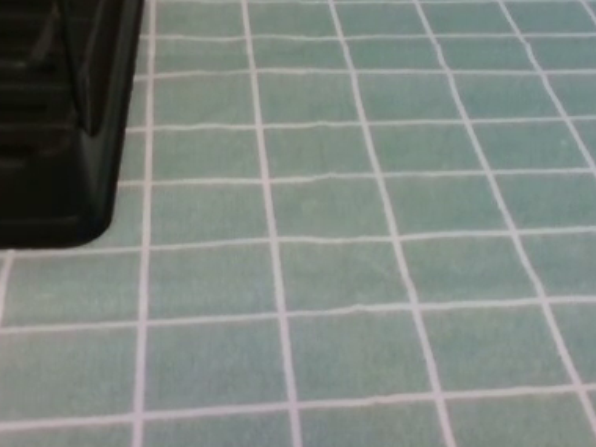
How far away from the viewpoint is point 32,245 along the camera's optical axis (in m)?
0.341

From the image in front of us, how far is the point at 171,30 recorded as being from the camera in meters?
0.454

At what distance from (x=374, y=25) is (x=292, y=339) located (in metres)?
0.208

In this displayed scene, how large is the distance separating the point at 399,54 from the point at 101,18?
5.64 inches

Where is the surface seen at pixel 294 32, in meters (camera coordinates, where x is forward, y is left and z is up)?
(0.460, 0.002, 0.093)

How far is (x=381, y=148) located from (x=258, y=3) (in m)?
0.126

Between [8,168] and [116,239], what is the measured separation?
0.046 metres

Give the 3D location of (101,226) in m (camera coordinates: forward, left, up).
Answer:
(0.347, 0.071, -0.001)

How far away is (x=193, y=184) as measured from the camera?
1.224 feet

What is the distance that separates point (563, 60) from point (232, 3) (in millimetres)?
166

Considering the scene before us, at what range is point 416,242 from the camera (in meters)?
0.356

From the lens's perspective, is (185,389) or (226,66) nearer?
(185,389)

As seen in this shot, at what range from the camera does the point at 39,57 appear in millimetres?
301

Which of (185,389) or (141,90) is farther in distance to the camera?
(141,90)

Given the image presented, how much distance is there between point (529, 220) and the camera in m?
0.370

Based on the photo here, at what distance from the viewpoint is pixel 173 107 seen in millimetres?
410

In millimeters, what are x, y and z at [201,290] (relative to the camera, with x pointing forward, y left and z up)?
(333, 34, -24)

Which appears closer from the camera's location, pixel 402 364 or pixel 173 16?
pixel 402 364

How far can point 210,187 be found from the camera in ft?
1.223

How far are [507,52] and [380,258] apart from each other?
16.3cm

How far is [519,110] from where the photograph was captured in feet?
1.390
